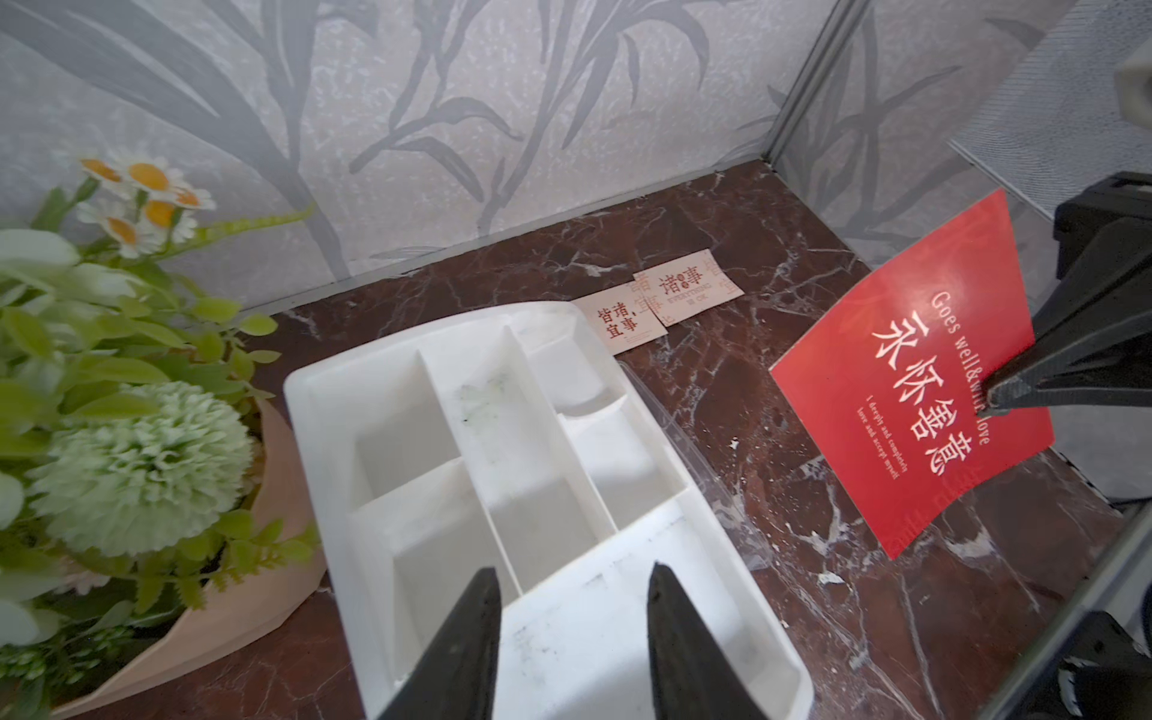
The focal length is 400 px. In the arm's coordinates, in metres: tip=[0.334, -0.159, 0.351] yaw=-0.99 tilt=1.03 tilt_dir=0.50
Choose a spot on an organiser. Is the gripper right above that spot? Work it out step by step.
Organiser: at (486, 448)
Going straight down, the gripper lands at: (543, 608)
Error right in the image ≈ -0.037 m
Error up in the image ≈ 0.078 m
Image right, in the arm's axes = (cos(yaw), sin(yaw)) = (cos(-0.99), sin(-0.99)) = (0.549, -0.836)
Image up, in the arm's axes = (-sin(yaw), cos(yaw)) = (0.836, 0.549)
Move = error right · image right + error up · image up = -0.037 · (0.549, -0.836) + 0.078 · (0.836, 0.549) = (0.045, 0.074) m
New position = tip + move = (0.334, -0.159) + (0.045, 0.074) = (0.379, -0.085) m
Length of the move = √(0.045² + 0.074²) = 0.087 m
Lined up (within 0.02 m)? 0.087 ≥ 0.02, so no
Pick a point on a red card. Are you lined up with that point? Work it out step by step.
Red card: at (882, 376)
Going straight down, the gripper lands at: (543, 608)
Error right in the image ≈ 0.130 m
Error up in the image ≈ 0.072 m
Image right, in the arm's axes = (cos(yaw), sin(yaw)) = (cos(-0.99), sin(-0.99)) = (0.549, -0.836)
Image up, in the arm's axes = (-sin(yaw), cos(yaw)) = (0.836, 0.549)
Move = error right · image right + error up · image up = 0.130 · (0.549, -0.836) + 0.072 · (0.836, 0.549) = (0.132, -0.069) m
New position = tip + move = (0.334, -0.159) + (0.132, -0.069) = (0.466, -0.228) m
Length of the move = √(0.132² + (-0.069)²) = 0.149 m
Lined up (within 0.02 m)? 0.149 ≥ 0.02, so no
